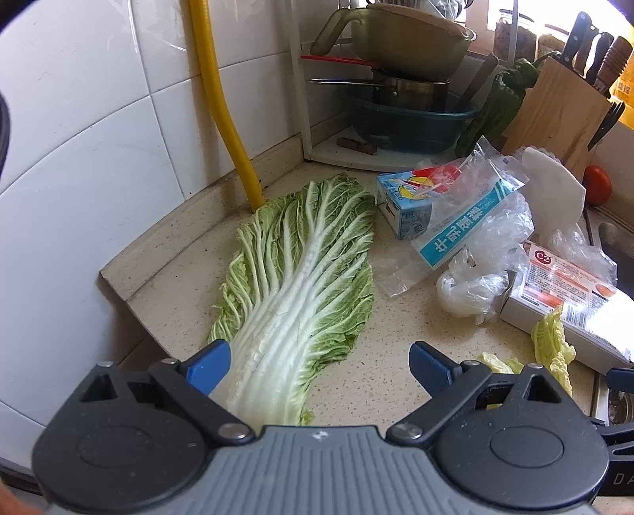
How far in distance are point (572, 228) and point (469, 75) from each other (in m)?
0.314

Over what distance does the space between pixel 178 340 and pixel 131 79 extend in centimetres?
23.5

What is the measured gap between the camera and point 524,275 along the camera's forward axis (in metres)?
0.212

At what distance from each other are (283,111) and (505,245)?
1.015 feet

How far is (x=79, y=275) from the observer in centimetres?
21.4

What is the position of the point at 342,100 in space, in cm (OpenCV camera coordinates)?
(3.4, -26.8, 39.3)

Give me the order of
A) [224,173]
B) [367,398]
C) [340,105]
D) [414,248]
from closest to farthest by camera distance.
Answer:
[367,398], [414,248], [224,173], [340,105]

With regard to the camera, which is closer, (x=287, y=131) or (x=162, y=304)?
(x=162, y=304)

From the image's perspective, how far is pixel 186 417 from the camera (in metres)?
0.065

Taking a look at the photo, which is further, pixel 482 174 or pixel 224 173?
pixel 224 173

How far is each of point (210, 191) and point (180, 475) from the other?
306 millimetres

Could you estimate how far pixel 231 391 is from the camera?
0.591ft

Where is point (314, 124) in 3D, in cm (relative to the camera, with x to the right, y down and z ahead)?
(-0.8, -22.3, 39.6)

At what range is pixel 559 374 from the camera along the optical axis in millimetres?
141

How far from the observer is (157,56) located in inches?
7.04

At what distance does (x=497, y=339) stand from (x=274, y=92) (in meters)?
0.364

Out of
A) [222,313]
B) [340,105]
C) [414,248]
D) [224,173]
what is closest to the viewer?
[222,313]

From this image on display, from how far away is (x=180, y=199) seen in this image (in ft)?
0.936

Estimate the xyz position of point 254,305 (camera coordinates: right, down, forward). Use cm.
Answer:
(-5.5, 2.5, 24.0)

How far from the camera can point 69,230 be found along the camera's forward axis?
0.622 feet

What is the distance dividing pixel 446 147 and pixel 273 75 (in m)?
0.272

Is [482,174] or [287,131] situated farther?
[287,131]

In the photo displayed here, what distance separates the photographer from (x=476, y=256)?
212mm
